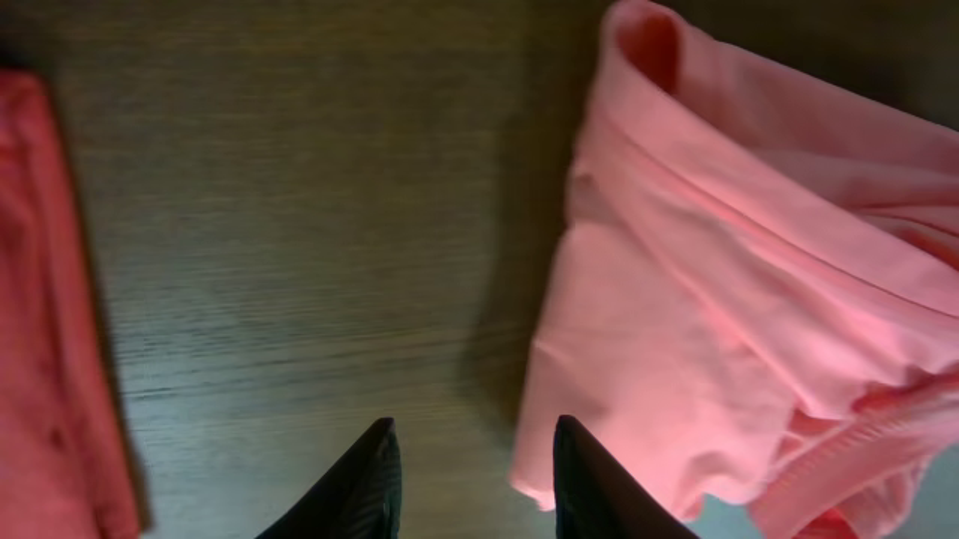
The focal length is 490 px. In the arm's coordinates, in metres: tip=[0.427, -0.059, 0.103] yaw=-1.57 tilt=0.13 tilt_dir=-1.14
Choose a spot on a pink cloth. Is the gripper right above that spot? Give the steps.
Pink cloth: pixel (746, 342)
Where the gripper would land: (446, 246)
Error right in the image ≈ 0.104 m
Error up in the image ≈ -0.023 m
Image right, in the arm's axes = (cos(yaw), sin(yaw)) = (cos(-1.57), sin(-1.57)) = (0.001, -1.000)
Image up, in the arm's axes = (-sin(yaw), cos(yaw)) = (1.000, 0.001)
Move = error right × image right + error up × image up = 0.104 × (0.001, -1.000) + (-0.023) × (1.000, 0.001) = (-0.023, -0.104) m
New position = tip + move = (0.427, -0.059) + (-0.023, -0.104) = (0.404, -0.163) m
Distance to move = √((-0.023)² + (-0.104)²) = 0.107 m
Lined up (within 0.02 m)? 0.107 ≥ 0.02, so no
